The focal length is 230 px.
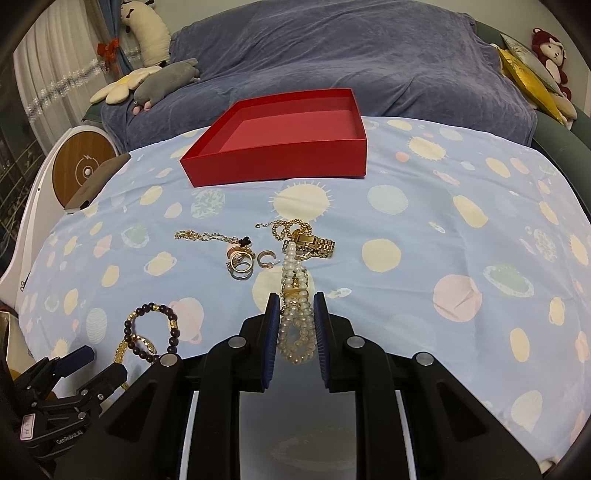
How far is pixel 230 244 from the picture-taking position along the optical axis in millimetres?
224

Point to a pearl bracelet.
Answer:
[294, 281]

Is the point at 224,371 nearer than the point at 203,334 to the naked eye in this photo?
Yes

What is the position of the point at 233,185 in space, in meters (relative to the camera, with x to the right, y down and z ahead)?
(-0.081, -0.070, 0.283)

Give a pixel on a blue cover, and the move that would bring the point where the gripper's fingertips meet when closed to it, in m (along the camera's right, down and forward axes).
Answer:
(369,55), offset (0.358, -0.929, 0.661)

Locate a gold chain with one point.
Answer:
(196, 235)

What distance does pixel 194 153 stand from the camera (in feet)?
0.970

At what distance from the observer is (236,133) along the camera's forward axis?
40.1 centimetres

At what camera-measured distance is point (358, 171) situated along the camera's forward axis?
0.250 m

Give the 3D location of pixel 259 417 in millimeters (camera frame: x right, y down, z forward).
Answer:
(-25, 123, 121)

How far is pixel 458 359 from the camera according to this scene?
0.394 ft

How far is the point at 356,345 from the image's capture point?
7.1cm

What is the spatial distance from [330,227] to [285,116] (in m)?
0.312

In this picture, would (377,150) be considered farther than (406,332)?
Yes

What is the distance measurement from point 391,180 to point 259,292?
0.199 m

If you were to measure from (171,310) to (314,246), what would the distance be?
0.482 ft

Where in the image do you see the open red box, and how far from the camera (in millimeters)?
(281, 155), 248 millimeters

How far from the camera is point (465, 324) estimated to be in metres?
0.136

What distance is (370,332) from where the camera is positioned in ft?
0.492

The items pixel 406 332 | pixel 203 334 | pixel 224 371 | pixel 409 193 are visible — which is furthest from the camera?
pixel 409 193

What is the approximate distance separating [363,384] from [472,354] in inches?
5.62

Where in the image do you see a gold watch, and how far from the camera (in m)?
(314, 244), 0.200 m
